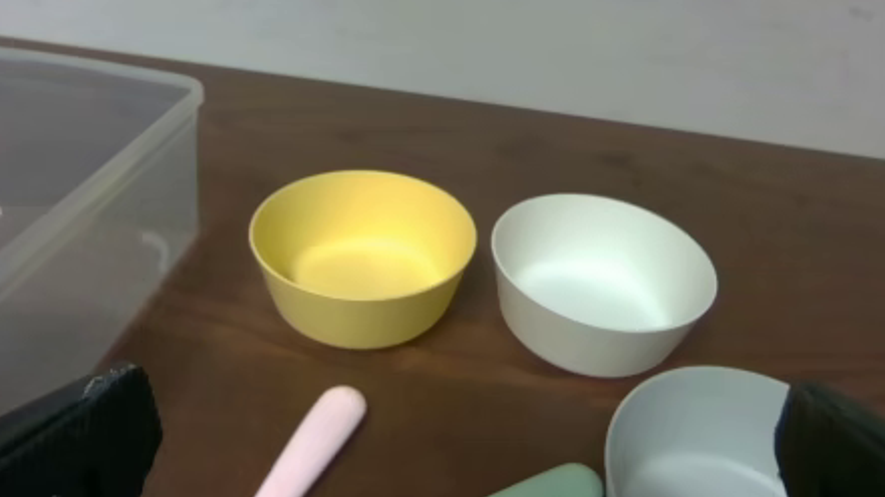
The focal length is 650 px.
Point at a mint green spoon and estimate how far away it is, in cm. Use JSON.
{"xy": [554, 493], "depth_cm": 26.6}
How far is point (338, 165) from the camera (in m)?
0.49
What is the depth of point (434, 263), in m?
0.37
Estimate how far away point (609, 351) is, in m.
0.31
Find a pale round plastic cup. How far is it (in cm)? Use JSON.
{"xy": [609, 279], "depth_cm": 38.2}
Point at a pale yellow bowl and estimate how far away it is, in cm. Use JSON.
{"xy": [364, 237], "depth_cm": 38.6}
